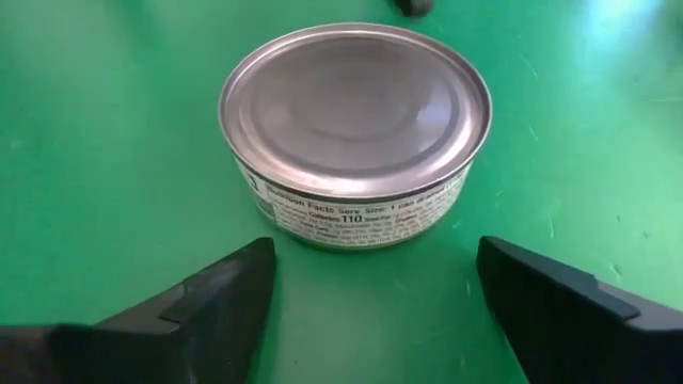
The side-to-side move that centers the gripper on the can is 0.008 m left.
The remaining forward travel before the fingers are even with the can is 0.013 m.
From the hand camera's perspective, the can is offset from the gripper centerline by 0.043 m up.
